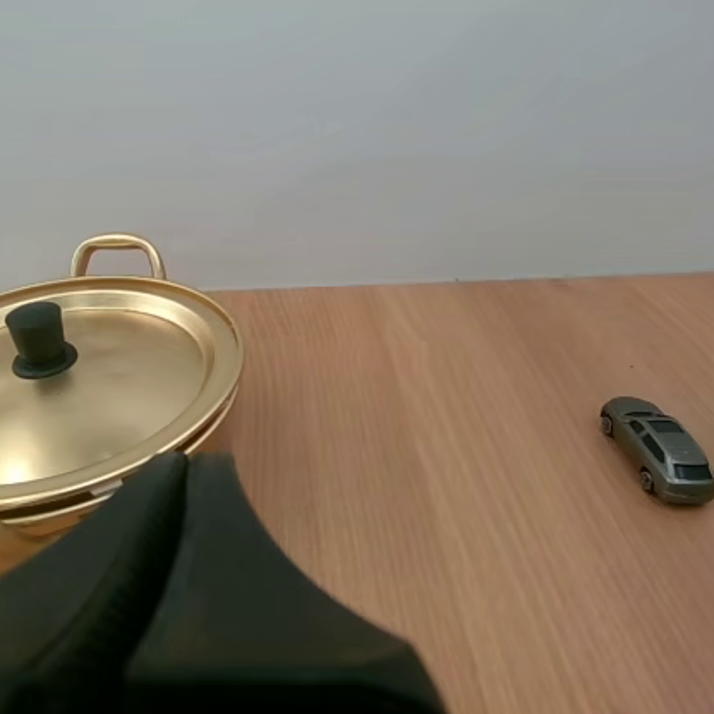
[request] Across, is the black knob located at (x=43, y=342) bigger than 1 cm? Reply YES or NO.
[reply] YES.
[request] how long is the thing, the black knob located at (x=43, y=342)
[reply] 3.0 cm.
